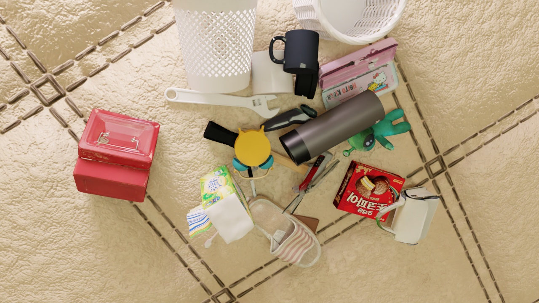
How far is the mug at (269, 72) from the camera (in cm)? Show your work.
Edges: (274, 50), (274, 94)
Physical size ≈ 10.0 cm
Size in pixels = 94 - 50 = 44 px
Focal length ≈ 390 px
Distance from the camera = focal length · physical size / size in pixels = 390 · 10.0 / 44 = 88.6 cm
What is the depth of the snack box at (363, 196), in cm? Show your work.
Edges: (342, 181), (397, 199)
Physical size ≈ 15.8 cm
Size in pixels = √((397 - 342)² + (199 - 181)²) = 58 px
Distance from the camera = focal length · physical size / size in pixels = 390 · 15.8 / 58 = 106.2 cm
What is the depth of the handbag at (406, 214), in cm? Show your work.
Edges: (432, 193), (395, 240)
Physical size ≈ 16.3 cm
Size in pixels = √((432 - 395)² + (240 - 193)²) = 60 px
Distance from the camera = focal length · physical size / size in pixels = 390 · 16.3 / 60 = 106.0 cm
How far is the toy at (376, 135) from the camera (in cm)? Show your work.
Edges: (342, 154), (404, 114)
Physical size ≈ 18.6 cm
Size in pixels = √((404 - 342)² + (154 - 114)²) = 74 px
Distance from the camera = focal length · physical size / size in pixels = 390 · 18.6 / 74 = 98.0 cm
